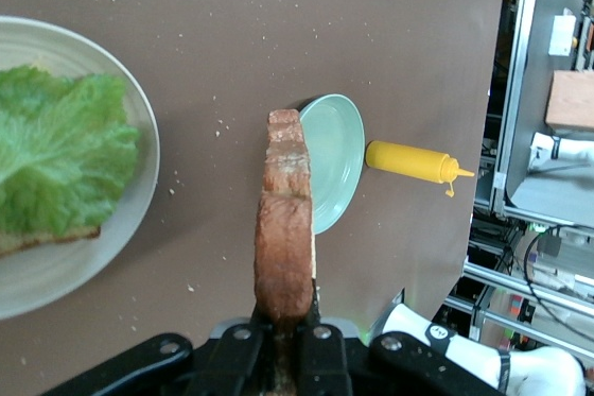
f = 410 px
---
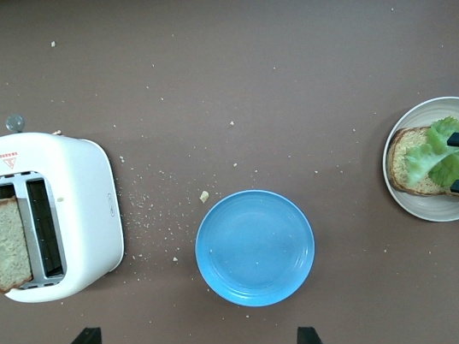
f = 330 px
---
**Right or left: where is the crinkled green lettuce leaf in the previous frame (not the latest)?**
left

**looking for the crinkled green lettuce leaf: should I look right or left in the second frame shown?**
right

